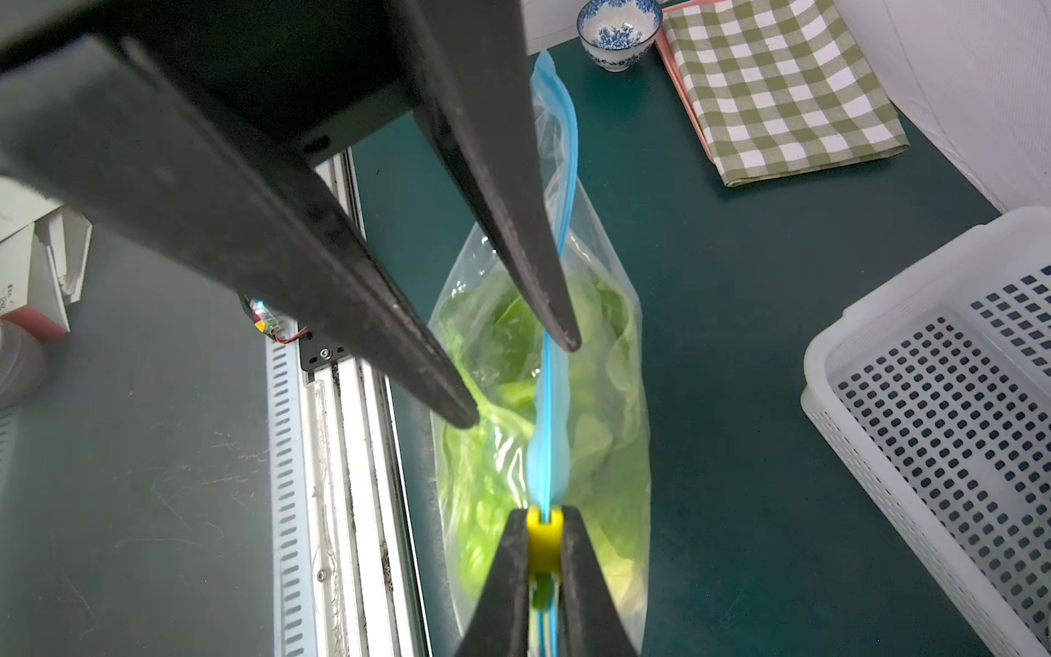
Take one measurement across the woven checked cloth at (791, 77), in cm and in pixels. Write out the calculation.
Actual span: about 23.4 cm
Opposite edges: (696, 113), (861, 51)
Apparent span = sqrt((861 - 696)^2 + (113 - 51)^2) = 176 px
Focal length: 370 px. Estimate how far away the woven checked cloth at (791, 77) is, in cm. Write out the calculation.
Distance from the camera = focal length * actual span / apparent span = 370 * 23.4 / 176 = 49.2 cm
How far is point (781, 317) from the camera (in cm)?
41.2
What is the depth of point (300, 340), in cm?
46.6
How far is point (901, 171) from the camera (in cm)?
45.9
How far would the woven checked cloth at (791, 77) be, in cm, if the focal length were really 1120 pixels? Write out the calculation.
Distance from the camera = focal length * actual span / apparent span = 1120 * 23.4 / 176 = 148.9 cm
